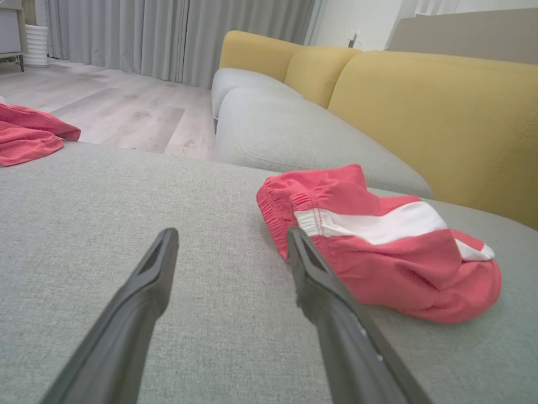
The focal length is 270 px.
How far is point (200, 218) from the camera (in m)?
0.285
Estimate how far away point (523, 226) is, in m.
0.513
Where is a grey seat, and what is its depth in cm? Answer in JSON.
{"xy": [10, 244], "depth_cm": 21.3}
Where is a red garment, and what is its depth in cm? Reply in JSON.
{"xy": [413, 267], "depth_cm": 18.8}
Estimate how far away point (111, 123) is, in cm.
164.5
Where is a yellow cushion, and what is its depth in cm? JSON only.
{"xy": [481, 119], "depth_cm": 67.1}
